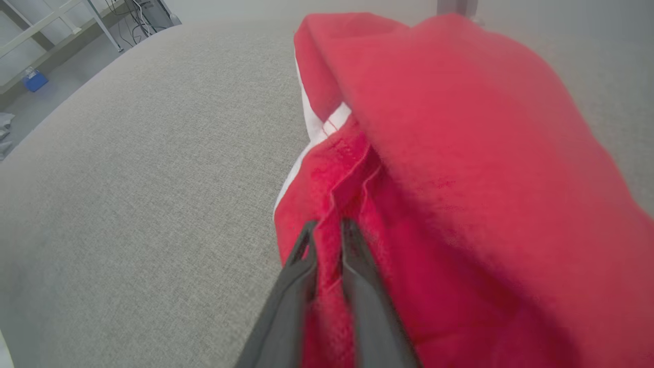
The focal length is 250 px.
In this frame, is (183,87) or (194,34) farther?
(194,34)

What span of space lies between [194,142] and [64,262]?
134 mm

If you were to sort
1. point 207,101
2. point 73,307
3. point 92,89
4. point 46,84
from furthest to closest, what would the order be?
1. point 46,84
2. point 92,89
3. point 207,101
4. point 73,307

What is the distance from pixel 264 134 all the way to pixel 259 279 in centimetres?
10.6

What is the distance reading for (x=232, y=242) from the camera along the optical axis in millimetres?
145

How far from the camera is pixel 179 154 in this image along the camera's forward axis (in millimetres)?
200

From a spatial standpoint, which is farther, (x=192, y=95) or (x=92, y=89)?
(x=92, y=89)

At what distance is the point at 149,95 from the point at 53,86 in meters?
2.170

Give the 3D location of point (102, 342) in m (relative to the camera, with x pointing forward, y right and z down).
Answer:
(0.143, -0.133, 0.082)

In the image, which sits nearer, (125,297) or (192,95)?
(125,297)

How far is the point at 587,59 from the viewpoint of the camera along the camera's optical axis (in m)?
0.162

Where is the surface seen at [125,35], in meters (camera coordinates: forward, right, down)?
(1.533, -1.278, -1.072)

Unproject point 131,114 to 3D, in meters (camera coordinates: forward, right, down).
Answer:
(0.258, -0.206, -0.094)

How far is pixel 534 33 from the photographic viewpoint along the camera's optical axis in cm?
19.2

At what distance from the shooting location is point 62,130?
0.299 meters

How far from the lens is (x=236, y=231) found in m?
0.147

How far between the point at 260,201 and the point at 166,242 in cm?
6.7

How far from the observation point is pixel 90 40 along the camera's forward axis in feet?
5.662

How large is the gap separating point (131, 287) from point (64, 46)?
2514 mm

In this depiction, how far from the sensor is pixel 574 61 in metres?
0.162

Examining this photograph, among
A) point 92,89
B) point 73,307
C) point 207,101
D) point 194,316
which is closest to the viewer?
point 194,316

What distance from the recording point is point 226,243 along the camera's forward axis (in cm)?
14.6

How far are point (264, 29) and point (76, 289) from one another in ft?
1.043
